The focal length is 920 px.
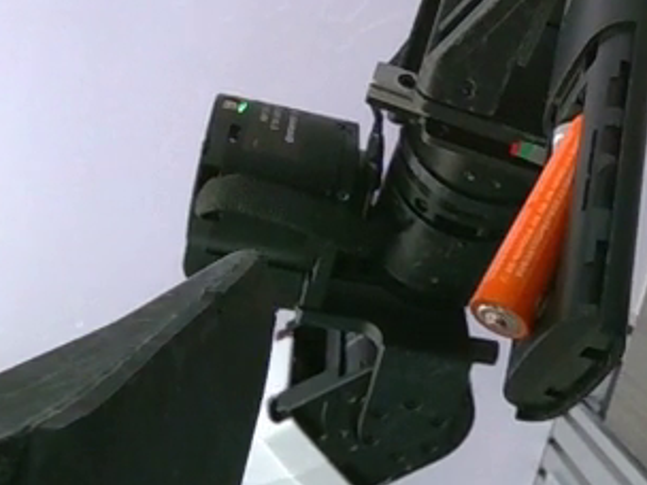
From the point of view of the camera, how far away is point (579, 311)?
0.130 m

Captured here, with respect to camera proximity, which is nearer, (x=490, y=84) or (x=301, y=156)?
(x=490, y=84)

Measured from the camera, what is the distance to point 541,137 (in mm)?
245

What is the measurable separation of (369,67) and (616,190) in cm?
60.2

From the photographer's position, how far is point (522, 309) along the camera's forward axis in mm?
144

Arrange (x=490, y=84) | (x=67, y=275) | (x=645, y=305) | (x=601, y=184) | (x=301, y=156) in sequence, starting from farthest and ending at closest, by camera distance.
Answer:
(x=67, y=275)
(x=645, y=305)
(x=301, y=156)
(x=490, y=84)
(x=601, y=184)

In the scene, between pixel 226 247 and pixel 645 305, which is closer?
pixel 226 247

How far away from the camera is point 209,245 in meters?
0.342

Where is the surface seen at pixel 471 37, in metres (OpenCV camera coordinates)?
(0.037, -0.051, 0.225)

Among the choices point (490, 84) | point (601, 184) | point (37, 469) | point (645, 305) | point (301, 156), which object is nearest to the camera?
point (37, 469)

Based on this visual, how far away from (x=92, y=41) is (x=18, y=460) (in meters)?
0.670

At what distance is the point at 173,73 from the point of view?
0.722 meters

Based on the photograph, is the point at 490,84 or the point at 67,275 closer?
the point at 490,84

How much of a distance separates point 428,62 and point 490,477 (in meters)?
0.647

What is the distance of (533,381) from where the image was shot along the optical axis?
14.8 cm

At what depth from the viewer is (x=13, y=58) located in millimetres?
716

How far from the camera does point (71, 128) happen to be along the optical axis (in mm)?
729

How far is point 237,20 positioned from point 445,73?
1.655 ft

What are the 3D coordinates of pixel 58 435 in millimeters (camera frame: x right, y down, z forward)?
(-22, 17, 88)

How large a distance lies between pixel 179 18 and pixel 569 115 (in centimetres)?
58.4

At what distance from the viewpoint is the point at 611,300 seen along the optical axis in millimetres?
129

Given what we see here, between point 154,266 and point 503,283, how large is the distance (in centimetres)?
62.7

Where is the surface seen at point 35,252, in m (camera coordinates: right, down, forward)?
(-0.209, 0.005, 0.749)
